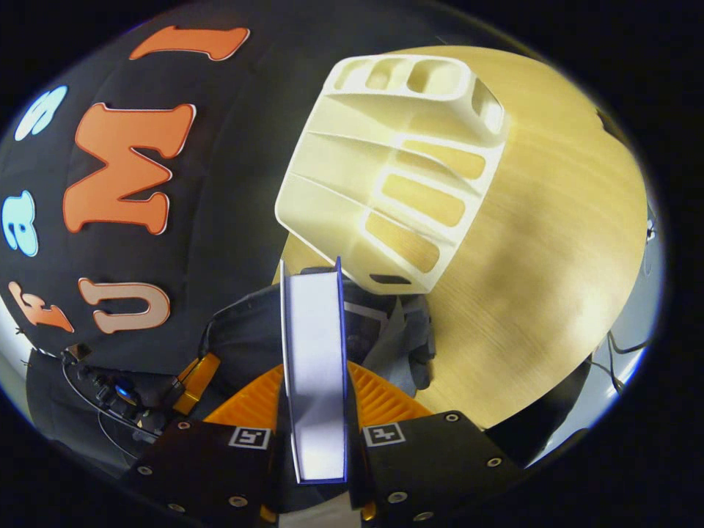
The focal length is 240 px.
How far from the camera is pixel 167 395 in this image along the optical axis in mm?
189

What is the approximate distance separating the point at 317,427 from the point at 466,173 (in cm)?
37.3

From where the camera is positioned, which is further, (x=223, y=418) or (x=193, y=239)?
(x=193, y=239)

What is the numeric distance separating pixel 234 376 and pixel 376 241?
0.355 m

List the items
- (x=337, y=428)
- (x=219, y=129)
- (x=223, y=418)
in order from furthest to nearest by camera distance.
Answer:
1. (x=219, y=129)
2. (x=337, y=428)
3. (x=223, y=418)

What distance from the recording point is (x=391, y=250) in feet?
1.343

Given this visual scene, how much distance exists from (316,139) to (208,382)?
44.5cm

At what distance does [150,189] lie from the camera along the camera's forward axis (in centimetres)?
37.3

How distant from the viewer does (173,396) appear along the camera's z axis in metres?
0.191

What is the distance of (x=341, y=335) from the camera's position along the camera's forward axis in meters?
0.126

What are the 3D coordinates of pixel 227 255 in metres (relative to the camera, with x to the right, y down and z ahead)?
(-0.382, -0.032, 0.655)

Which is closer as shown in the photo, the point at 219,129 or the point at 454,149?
the point at 454,149

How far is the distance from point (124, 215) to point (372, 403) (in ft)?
2.128

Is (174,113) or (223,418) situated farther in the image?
(174,113)

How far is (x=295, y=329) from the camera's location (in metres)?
0.123

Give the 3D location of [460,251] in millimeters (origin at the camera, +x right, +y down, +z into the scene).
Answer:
(154, -21, 306)

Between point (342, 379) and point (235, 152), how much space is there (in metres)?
0.613

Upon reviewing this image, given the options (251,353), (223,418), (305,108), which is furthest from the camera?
(305,108)

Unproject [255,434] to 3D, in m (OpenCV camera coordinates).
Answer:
(-0.030, 0.068, 0.056)

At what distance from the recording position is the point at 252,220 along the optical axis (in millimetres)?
642

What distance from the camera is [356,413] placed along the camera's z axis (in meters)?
0.082

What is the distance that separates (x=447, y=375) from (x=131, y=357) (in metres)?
1.133

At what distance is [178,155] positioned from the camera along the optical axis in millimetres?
377
